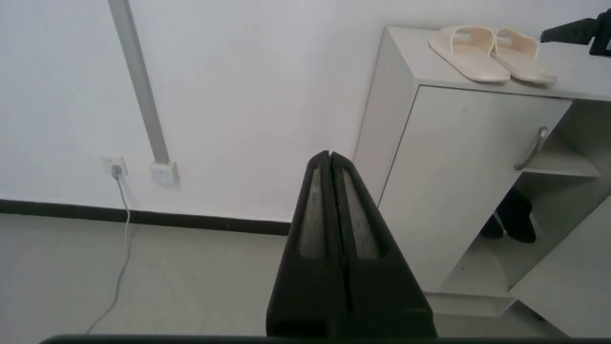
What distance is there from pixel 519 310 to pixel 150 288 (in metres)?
1.16

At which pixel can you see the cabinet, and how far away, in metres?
(458, 182), 0.563 metres

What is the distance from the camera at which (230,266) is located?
0.97 m

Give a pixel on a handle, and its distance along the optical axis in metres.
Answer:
(535, 148), 0.498 metres

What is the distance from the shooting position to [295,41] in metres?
0.67

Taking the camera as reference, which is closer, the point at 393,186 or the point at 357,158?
the point at 393,186

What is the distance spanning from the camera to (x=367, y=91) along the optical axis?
731 mm

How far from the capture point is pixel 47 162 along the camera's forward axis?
0.88 metres

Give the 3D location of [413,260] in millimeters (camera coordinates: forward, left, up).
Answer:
(732, -265, -202)

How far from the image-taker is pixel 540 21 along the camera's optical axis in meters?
0.65

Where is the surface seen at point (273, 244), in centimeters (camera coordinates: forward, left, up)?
(103.8, 9.7, -22.9)

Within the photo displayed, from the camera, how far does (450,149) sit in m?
0.52

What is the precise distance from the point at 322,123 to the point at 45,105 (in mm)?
692

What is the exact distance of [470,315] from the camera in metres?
0.96

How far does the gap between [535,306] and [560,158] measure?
0.41 metres

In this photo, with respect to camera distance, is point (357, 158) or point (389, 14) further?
point (357, 158)

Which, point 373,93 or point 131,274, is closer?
point 373,93

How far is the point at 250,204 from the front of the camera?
38.77 inches

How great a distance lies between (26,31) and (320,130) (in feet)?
2.22
